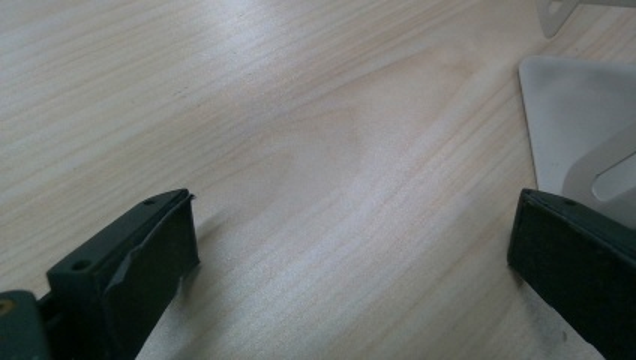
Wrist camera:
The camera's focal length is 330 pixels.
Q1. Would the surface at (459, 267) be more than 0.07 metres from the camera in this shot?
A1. yes

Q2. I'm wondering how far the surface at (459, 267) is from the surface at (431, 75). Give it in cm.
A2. 7.8 centimetres

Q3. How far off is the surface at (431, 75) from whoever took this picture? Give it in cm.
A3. 13.5 centimetres

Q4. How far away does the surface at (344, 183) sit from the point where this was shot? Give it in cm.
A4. 11.3 centimetres

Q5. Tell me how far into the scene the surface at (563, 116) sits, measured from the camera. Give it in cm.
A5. 12.4 centimetres

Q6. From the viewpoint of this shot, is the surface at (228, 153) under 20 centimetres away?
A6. yes

